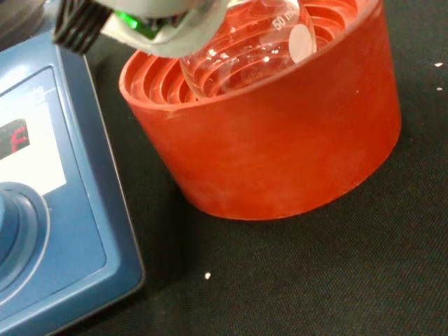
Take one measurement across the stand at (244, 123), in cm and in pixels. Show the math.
Physical size ≈ 8.3 cm
Edge pixels: (158, 151), (395, 77)
Size in pixels = √((395 − 158)² + (151 − 77)²) = 248 px
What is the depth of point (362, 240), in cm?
12.4
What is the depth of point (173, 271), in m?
0.141
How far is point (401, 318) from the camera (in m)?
0.104
